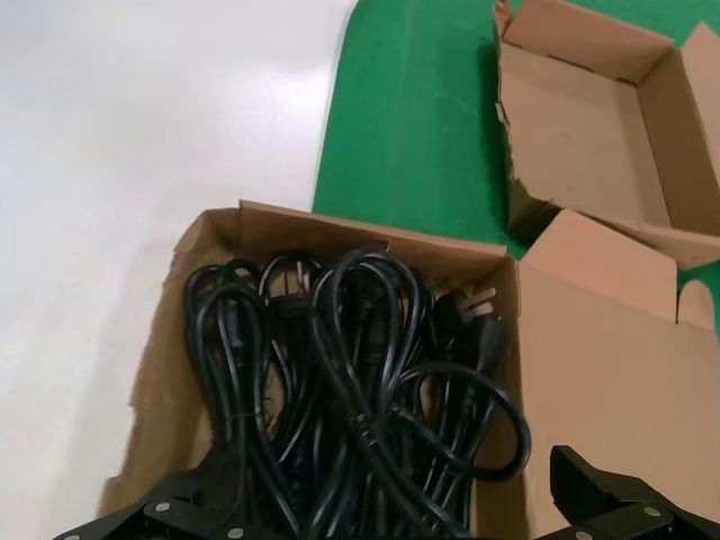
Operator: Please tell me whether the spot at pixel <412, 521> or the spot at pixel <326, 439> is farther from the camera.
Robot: spot at pixel <326, 439>
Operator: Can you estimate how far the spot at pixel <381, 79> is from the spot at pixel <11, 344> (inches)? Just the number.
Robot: 13.7
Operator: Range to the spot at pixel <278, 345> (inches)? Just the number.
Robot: 10.9
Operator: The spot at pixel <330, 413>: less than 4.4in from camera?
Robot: nope
